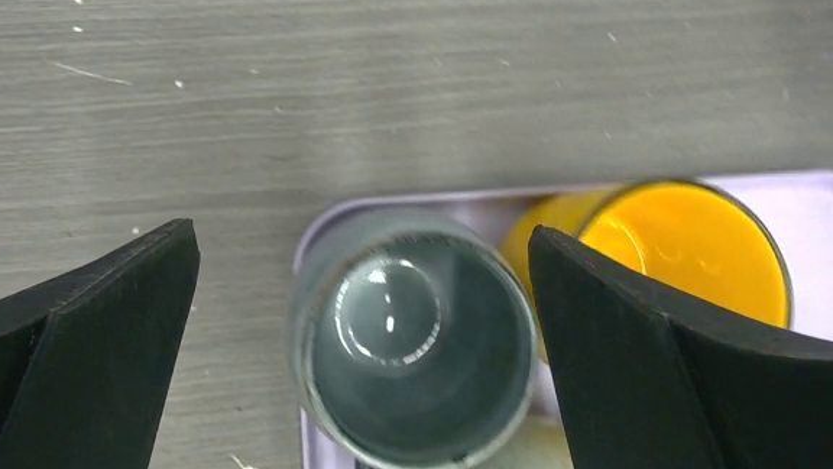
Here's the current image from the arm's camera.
Camera view: the grey-green cup at (414, 337) left or right of the gripper? Answer: Right
How far away along the pointing direction is the grey-green cup at (414, 337) from the gripper fingertips, in centimeters? Answer: Roughly 2.6 cm
Which is closer to the gripper's fingertips, the yellow cup at (683, 233) or the lavender tray at (793, 203)? Answer: The yellow cup
